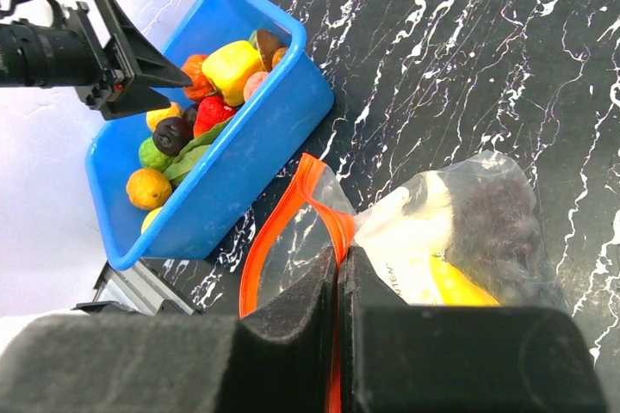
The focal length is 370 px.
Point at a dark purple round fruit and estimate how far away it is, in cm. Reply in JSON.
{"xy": [171, 135], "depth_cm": 57.7}
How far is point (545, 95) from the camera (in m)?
0.386
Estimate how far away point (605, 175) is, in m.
0.334
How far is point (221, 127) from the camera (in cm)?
55.5
